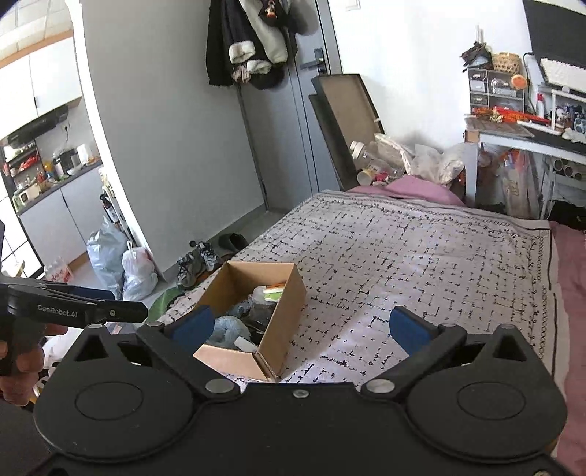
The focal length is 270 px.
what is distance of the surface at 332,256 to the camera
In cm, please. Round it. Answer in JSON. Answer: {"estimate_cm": 65}
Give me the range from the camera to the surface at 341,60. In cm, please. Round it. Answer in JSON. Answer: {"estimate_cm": 113}
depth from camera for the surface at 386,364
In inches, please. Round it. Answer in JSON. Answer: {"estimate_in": 15}
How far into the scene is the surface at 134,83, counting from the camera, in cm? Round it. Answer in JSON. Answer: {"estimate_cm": 107}
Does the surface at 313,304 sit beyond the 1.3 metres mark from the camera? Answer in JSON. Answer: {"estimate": false}
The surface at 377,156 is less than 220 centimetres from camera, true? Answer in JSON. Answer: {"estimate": true}
